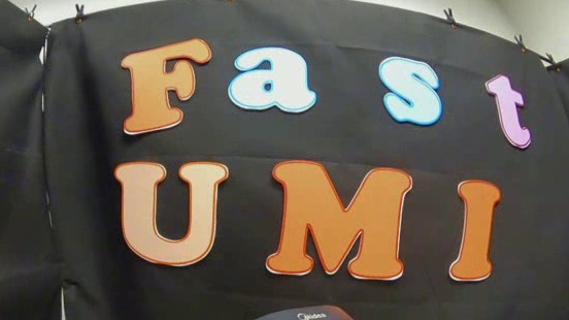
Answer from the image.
Question: how much farther is the spot at (216, 0) compared to the spot at (46, 248)
Roughly is fine.
Answer: 23 cm

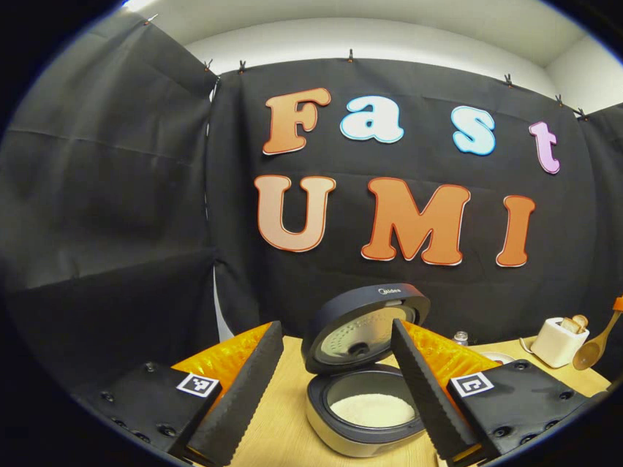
Question: how much farther is the spot at (194, 207) compared to the spot at (255, 364)
Roughly is fine.
Answer: 75 cm

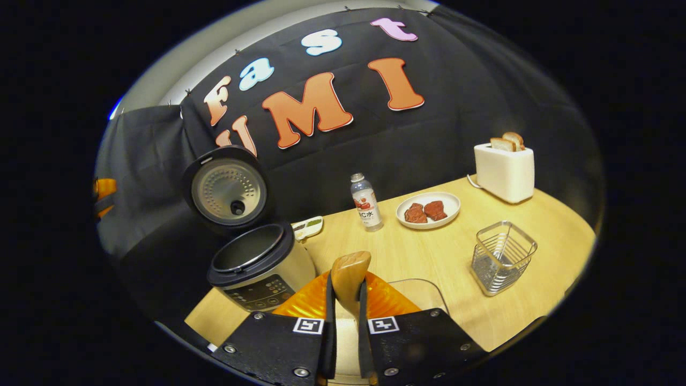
Question: how much farther is the spot at (314, 207) compared to the spot at (383, 274)
Roughly is fine.
Answer: 50 cm

